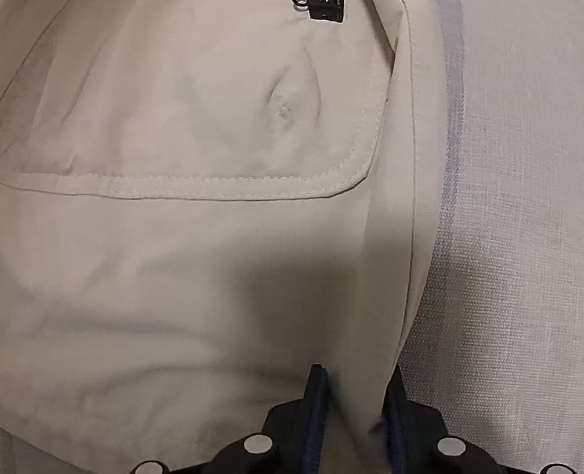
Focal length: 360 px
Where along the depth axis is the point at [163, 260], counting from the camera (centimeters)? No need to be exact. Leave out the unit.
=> 10
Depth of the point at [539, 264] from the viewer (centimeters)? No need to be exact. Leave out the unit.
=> 10
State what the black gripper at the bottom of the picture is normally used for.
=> It is used for grasping and holding objects.
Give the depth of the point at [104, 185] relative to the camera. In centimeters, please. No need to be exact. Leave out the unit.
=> 12
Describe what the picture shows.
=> A black gripper is at the edge of a beige fabric item with a stitched, rounded panel, which lies on a light grey woven cloth.
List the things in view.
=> beige fabric item, grey cloth surface, black gripper fingers
